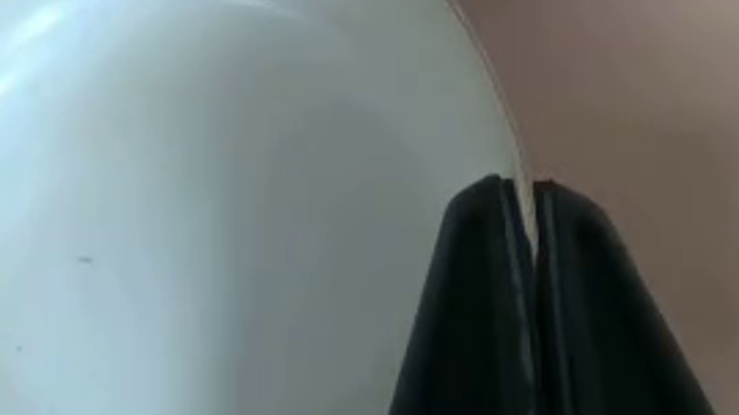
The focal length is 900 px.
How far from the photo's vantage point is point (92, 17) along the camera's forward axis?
0.180 metres

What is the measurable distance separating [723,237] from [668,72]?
42 millimetres

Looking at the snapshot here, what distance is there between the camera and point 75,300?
0.587 feet

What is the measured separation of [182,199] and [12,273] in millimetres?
38

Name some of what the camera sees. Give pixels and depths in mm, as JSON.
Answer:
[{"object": "dish", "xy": [105, 237], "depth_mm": 179}]

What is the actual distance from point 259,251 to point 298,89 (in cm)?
3.1

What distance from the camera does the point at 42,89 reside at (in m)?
0.184

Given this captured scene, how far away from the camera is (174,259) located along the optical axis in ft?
0.572

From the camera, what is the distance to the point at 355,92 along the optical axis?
16.2cm

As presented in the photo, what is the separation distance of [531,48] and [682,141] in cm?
4.6

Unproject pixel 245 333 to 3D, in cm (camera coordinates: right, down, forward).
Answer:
(-2.2, 2.3, 16.8)

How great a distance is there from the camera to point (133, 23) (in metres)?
0.178

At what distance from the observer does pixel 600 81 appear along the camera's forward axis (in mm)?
211

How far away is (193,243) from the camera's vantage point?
6.84 inches

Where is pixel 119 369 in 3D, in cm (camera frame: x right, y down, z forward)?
(-4.6, 3.1, 17.4)
